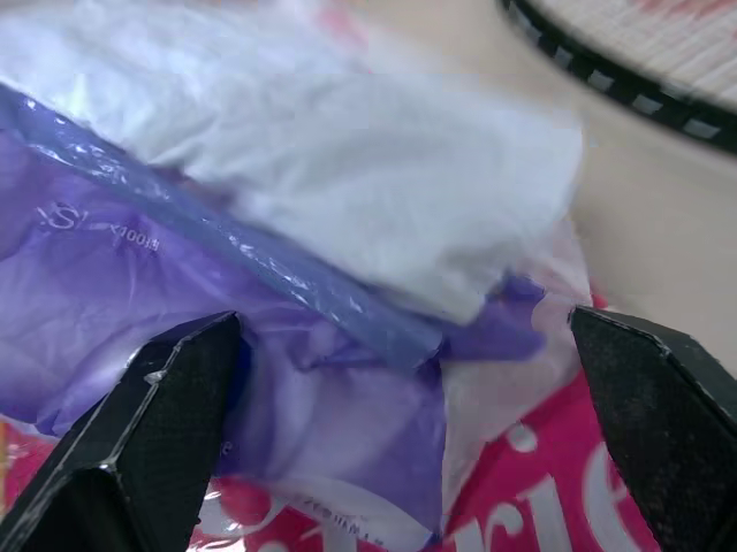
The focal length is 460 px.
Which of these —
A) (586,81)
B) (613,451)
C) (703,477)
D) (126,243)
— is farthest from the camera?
(586,81)

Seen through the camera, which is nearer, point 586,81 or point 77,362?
point 77,362

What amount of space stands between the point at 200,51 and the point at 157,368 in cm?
8.3

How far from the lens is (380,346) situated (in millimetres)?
92

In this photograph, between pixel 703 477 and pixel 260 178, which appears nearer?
pixel 703 477

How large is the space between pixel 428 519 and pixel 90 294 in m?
0.089

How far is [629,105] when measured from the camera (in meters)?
0.232

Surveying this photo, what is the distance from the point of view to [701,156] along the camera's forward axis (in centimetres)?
21.2

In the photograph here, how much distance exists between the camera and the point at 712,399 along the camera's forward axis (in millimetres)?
61

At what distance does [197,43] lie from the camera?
0.375 ft

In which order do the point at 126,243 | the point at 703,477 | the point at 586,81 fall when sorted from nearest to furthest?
the point at 703,477 → the point at 126,243 → the point at 586,81

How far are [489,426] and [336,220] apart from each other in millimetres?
64

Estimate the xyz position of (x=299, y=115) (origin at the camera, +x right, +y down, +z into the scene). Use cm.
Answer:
(-1.5, -3.8, 10.6)

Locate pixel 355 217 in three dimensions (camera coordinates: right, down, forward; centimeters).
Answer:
(-0.1, -1.3, 10.0)

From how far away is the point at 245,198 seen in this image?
0.331 feet

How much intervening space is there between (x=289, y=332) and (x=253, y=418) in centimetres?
1.9

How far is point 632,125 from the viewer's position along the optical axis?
0.226 meters

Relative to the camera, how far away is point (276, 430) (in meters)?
0.094

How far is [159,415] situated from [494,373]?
0.074 m

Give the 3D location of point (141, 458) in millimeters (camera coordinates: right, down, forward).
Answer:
(-30, 25, 61)

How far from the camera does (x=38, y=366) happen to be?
9.3cm

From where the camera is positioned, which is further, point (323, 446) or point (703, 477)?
point (323, 446)

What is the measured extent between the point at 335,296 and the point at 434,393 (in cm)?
3.2
